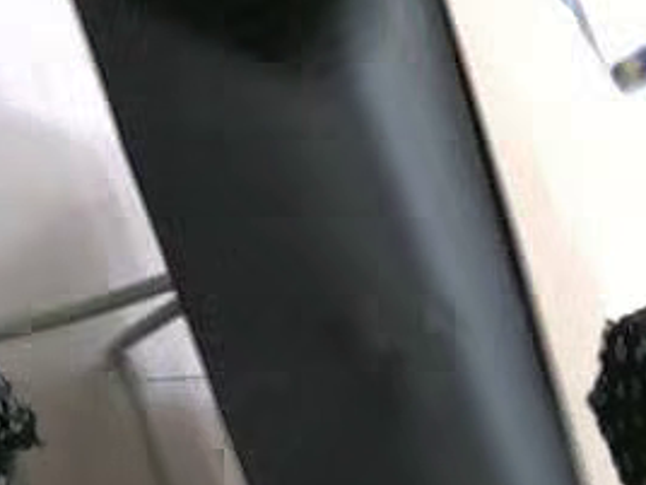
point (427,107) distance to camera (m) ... 0.48
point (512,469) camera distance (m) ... 0.38
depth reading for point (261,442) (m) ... 0.39
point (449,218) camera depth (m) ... 0.44
